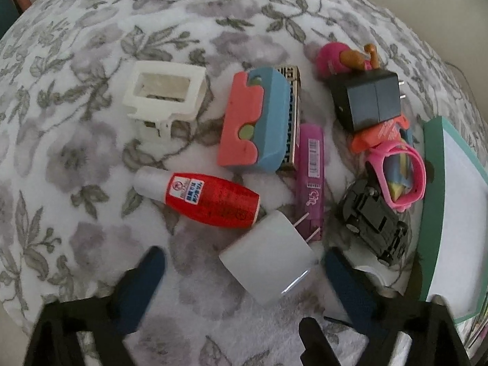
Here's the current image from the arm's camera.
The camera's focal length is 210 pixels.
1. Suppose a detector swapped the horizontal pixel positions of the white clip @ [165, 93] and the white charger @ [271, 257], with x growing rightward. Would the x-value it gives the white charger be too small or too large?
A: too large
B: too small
B
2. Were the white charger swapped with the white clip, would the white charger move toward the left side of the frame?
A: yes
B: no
A
